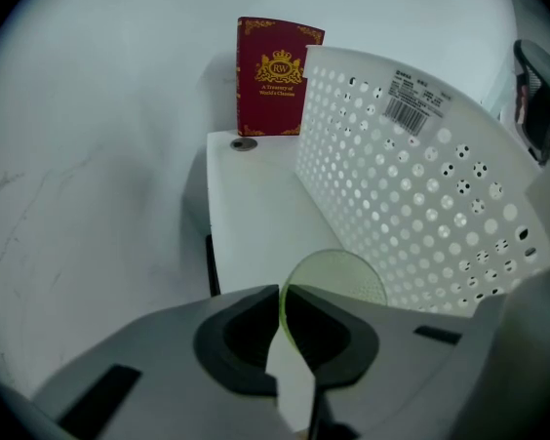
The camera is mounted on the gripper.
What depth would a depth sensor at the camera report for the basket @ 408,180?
approx. 3.5 inches
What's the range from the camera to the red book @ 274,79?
approx. 9.7 inches
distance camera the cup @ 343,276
approx. 4.7 inches
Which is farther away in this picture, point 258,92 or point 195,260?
point 195,260
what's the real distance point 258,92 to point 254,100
approx. 0.9 inches
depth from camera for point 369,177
approx. 4.9 inches
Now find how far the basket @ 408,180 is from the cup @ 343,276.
approx. 3.8 inches
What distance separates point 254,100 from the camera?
approx. 11.3 inches
